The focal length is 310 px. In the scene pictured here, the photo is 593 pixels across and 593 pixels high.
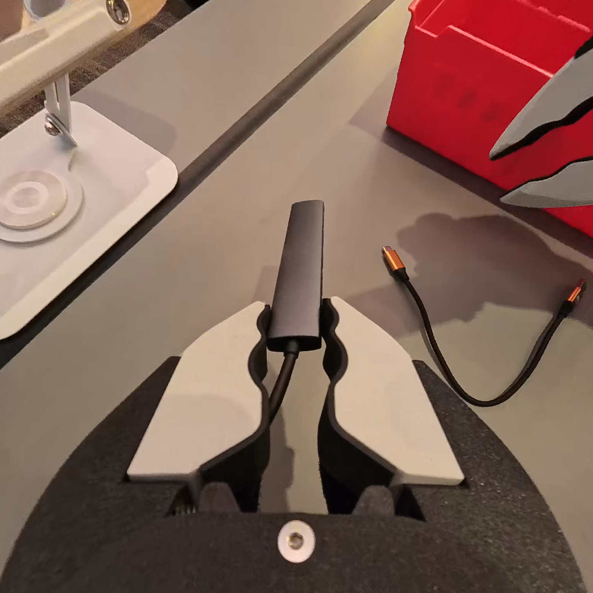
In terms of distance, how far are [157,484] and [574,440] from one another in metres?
0.315

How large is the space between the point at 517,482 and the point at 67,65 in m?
0.258

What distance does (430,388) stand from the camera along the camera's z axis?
81 millimetres

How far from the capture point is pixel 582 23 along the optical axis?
0.352 metres

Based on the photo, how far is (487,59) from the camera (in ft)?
0.839

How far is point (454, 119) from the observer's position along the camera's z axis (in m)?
0.306

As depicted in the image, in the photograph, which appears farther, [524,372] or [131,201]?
[131,201]

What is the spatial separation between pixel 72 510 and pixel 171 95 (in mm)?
411

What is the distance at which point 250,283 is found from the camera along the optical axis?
0.277 metres

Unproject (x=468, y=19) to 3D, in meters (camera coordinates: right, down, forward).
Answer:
(0.206, -0.327, 0.402)

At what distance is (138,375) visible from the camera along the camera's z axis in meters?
0.240

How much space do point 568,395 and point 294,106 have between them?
38.9 centimetres

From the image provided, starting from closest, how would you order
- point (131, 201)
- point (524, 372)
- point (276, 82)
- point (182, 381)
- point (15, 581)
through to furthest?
1. point (15, 581)
2. point (182, 381)
3. point (524, 372)
4. point (131, 201)
5. point (276, 82)

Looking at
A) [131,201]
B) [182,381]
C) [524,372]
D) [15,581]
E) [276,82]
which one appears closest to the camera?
[15,581]

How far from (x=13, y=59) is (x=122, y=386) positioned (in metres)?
0.197

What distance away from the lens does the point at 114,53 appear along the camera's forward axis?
4.806 feet

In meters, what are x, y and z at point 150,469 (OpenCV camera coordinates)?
(-0.030, 0.036, 0.060)

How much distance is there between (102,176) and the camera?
1.016 ft

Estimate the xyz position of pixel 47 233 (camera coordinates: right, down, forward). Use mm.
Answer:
(-215, -51, 277)

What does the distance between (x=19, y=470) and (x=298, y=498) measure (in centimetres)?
19.8

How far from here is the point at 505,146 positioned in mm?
199

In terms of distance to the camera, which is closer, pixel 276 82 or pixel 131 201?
pixel 131 201
